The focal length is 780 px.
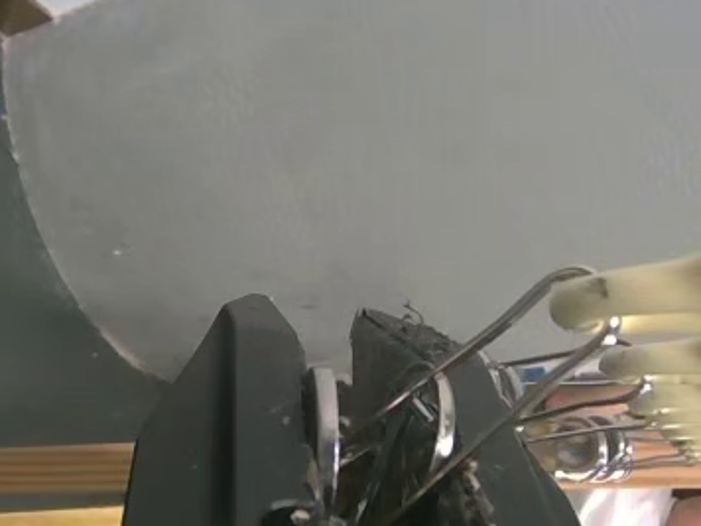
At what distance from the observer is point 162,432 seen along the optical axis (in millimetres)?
70

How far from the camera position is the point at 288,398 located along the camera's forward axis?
70 mm

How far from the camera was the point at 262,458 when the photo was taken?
2.51 inches

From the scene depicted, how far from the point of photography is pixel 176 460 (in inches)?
2.63

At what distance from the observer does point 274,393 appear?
0.229 feet

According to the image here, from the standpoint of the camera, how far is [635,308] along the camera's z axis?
9.7cm

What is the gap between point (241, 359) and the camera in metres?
0.073

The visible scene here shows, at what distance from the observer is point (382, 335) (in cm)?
9.0
